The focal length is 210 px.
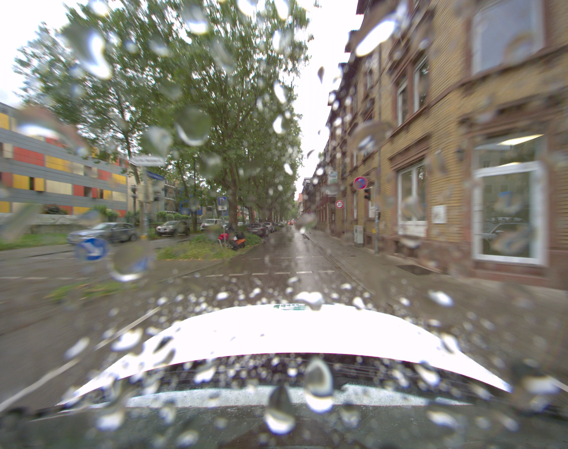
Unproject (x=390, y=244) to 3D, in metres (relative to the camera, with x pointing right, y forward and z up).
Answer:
(4.21, 8.76, -0.85)

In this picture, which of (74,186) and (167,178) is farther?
(74,186)

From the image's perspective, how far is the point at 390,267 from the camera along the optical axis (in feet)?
22.0

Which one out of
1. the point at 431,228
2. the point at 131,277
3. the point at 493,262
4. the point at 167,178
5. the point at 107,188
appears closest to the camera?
the point at 493,262

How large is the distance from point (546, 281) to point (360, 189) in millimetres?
6288

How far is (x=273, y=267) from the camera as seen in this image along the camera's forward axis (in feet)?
25.0

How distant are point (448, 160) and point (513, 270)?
299cm

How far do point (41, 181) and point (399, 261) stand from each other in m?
35.1

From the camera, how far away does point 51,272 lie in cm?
502

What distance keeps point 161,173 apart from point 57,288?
14.5 ft

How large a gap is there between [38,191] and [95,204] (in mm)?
6730

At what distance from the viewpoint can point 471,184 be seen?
5370 mm

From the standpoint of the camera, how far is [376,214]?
10.4 meters

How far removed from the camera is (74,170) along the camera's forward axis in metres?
27.0

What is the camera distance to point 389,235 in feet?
29.3

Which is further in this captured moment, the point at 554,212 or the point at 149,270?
the point at 149,270

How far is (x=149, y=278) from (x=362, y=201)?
11.0 m

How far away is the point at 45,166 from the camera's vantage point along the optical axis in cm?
2381

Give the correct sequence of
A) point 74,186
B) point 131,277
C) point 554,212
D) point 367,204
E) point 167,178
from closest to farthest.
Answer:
point 554,212
point 131,277
point 167,178
point 367,204
point 74,186

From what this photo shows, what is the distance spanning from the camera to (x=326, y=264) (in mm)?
8108

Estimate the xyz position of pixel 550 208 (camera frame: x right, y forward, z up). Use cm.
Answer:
(549, 444, 31)

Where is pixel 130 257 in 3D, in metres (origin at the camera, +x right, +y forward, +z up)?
(-4.33, 5.83, -0.91)

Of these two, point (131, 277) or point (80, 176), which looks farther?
point (80, 176)
